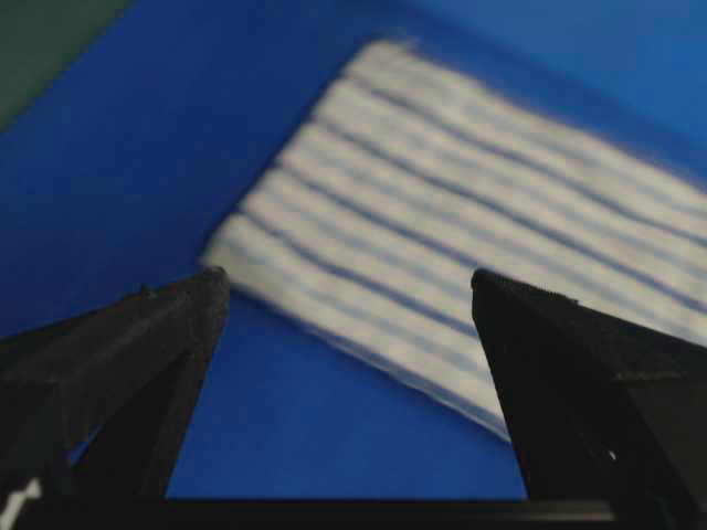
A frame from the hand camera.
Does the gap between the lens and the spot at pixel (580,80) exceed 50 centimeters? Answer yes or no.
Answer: No.
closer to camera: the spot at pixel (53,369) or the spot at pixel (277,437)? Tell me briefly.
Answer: The spot at pixel (53,369).
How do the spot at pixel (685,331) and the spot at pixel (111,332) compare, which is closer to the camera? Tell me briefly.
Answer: The spot at pixel (111,332), by the look of it.
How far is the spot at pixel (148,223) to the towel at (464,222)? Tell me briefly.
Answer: Somewhere around 12.1 centimeters.
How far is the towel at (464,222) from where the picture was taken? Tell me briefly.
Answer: About 27.1 centimeters from the camera.
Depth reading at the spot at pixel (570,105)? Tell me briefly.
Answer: Roughly 30.1 centimeters from the viewpoint.
